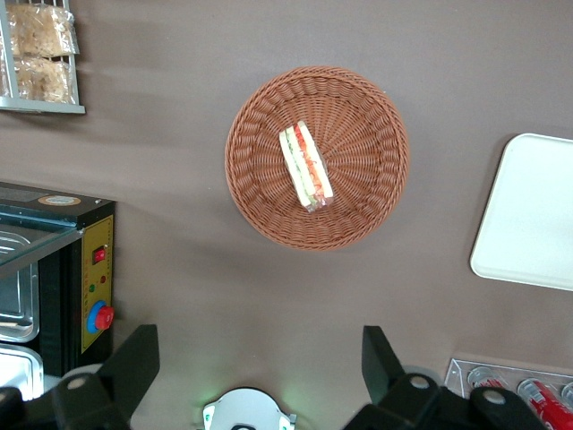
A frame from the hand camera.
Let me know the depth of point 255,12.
55.2 cm
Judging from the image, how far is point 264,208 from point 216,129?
16.0 cm
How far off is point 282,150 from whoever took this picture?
59.0 cm
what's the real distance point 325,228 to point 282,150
15.5 cm
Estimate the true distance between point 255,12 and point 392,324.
61.3 cm
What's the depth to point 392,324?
68.7 cm
